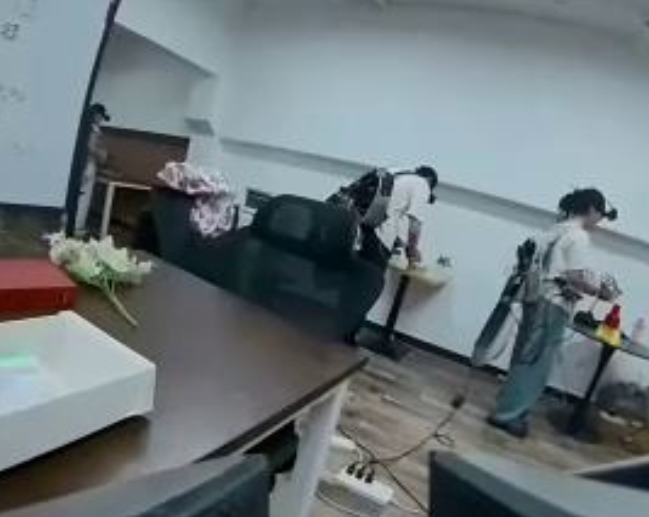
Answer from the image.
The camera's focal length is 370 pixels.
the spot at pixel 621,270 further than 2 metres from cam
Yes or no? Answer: yes
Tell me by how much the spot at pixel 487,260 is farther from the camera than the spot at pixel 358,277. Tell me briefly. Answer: Just about 1.86 metres.
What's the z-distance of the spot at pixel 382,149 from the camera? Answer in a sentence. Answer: Its depth is about 3.25 metres.
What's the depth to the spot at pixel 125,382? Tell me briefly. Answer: Looks like 0.34 metres.
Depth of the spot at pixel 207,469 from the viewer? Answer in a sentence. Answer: The depth is 0.08 metres.
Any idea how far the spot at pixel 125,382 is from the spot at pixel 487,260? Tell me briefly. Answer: Straight line: 2.92 metres.
